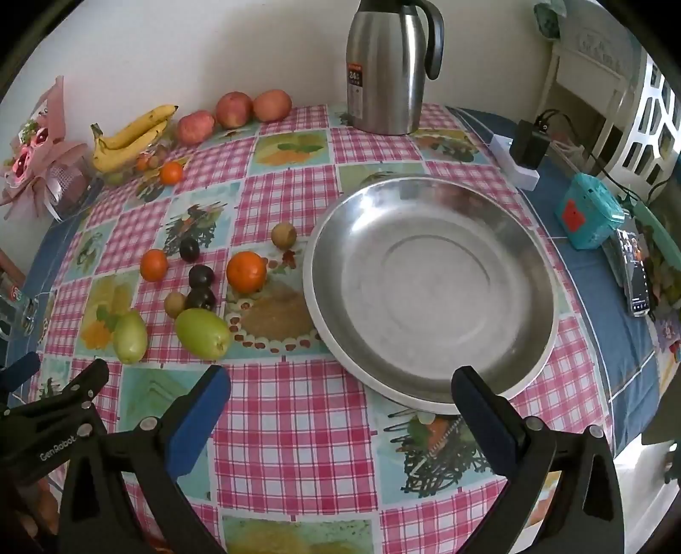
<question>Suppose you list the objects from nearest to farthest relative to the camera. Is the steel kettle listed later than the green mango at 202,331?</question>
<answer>yes</answer>
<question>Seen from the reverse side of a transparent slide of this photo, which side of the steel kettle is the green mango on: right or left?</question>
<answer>right</answer>
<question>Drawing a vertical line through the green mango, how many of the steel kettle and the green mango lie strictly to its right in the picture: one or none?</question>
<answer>one</answer>
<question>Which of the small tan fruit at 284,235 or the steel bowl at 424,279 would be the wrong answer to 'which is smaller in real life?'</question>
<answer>the steel bowl</answer>
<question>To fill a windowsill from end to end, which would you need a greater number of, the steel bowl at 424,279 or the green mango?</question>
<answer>the green mango</answer>
